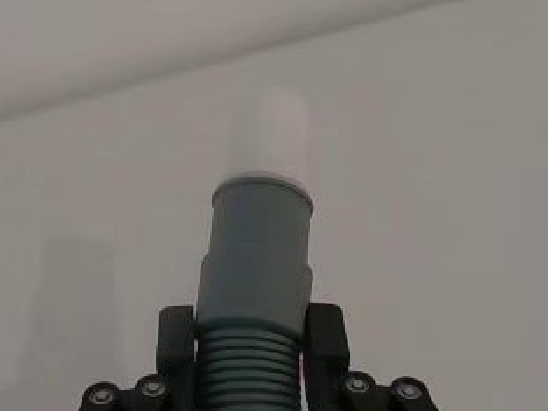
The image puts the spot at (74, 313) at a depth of 249mm.
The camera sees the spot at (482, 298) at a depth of 251mm.
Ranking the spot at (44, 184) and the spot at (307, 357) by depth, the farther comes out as the spot at (44, 184).
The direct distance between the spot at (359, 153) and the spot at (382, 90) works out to 47mm.
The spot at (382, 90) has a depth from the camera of 327mm.
